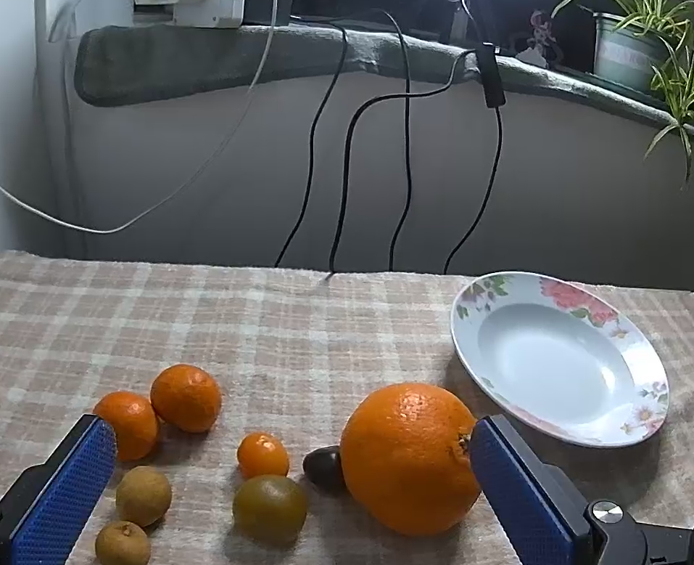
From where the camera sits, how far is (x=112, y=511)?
6.80 inches

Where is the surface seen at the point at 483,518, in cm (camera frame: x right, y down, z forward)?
(7.5, 12.2, 20.3)

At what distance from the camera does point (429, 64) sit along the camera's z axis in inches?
16.31

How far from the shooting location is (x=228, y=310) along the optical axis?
315 millimetres

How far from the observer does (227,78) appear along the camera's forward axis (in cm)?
40.1

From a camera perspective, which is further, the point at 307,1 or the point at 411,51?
the point at 307,1

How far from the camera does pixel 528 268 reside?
569mm

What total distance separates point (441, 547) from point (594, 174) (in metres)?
0.50

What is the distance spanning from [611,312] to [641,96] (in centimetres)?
36.8

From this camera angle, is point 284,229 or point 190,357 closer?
point 190,357

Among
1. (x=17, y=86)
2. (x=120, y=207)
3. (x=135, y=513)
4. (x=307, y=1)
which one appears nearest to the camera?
(x=135, y=513)

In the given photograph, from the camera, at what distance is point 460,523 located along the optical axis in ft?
0.65

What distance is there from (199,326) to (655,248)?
2.150ft

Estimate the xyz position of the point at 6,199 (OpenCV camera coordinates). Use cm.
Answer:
(-33.9, -8.8, 34.9)

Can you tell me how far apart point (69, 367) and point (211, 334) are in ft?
0.33

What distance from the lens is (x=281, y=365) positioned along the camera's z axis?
0.916ft

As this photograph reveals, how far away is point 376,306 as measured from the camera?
1.137 feet

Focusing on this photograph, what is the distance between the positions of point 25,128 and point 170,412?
14.74 inches

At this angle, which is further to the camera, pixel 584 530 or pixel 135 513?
pixel 135 513

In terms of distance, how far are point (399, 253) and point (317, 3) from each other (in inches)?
34.39

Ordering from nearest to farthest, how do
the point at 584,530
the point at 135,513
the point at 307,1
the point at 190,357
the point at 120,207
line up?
the point at 584,530 < the point at 135,513 < the point at 190,357 < the point at 120,207 < the point at 307,1

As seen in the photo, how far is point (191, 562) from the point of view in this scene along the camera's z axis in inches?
6.37

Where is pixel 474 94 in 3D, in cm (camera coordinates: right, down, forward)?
(14.3, -20.3, 44.2)
